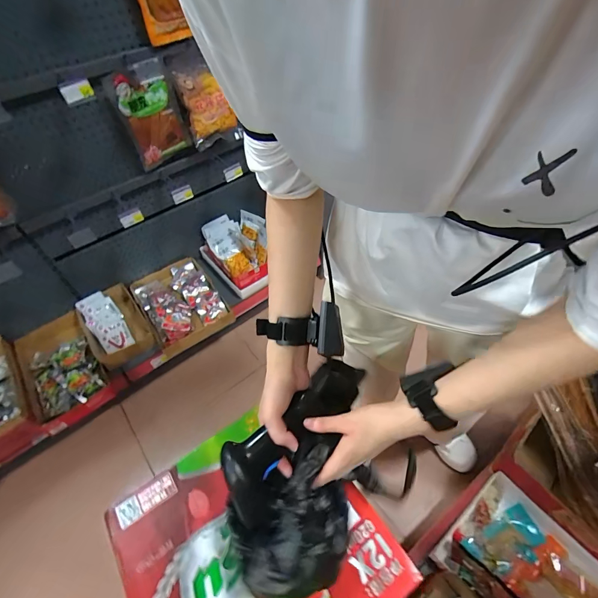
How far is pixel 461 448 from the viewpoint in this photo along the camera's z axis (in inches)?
40.76

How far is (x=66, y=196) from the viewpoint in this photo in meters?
1.015

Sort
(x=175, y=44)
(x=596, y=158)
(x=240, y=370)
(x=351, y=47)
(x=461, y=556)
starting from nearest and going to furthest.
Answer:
(x=596, y=158), (x=351, y=47), (x=461, y=556), (x=175, y=44), (x=240, y=370)

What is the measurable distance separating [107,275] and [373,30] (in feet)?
4.518

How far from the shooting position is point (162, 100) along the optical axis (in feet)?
3.319

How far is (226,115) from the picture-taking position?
1.084 metres

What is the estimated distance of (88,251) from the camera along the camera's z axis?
112.9 centimetres

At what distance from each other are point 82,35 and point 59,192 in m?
0.411

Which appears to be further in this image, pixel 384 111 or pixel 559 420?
pixel 559 420

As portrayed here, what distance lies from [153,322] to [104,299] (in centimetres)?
21.6

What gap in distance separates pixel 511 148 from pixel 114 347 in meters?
1.271

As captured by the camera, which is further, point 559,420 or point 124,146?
point 124,146

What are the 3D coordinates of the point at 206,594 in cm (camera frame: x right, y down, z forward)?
(-11.0, 35.0, 40.5)

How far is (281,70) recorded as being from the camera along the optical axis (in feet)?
0.764

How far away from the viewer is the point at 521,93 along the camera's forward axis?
0.178 meters

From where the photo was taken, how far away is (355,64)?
0.208 metres

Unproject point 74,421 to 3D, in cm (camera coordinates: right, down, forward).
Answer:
(-68.7, 37.5, 104.8)

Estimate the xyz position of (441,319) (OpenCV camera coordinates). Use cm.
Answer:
(18.9, 2.7, 45.2)

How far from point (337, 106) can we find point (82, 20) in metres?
1.014

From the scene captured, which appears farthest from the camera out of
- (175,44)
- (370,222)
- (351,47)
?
(175,44)

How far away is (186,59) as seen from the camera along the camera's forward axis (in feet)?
3.270

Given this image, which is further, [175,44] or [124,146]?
[124,146]

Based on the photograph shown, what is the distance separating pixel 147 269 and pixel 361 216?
3.689ft
